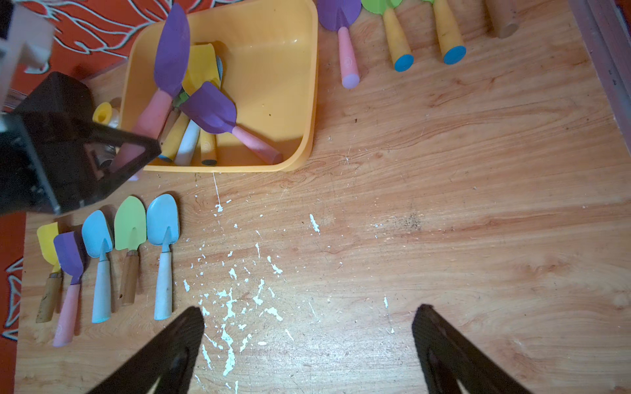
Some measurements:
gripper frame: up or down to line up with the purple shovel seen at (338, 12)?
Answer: up
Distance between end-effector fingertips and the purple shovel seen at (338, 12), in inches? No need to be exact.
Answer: 17 in
